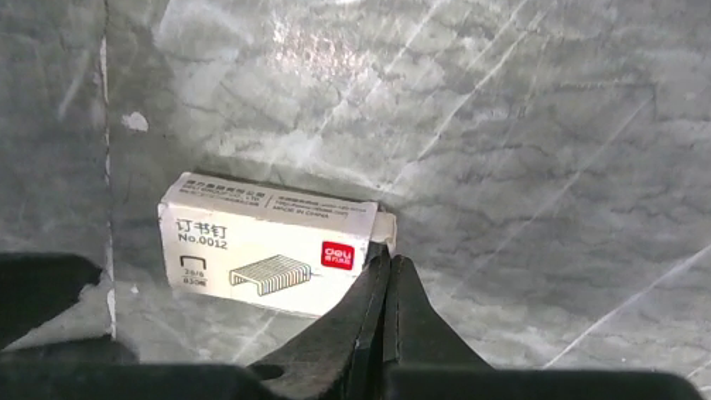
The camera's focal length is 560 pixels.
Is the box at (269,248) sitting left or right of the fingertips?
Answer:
For the box at (269,248), it's left.
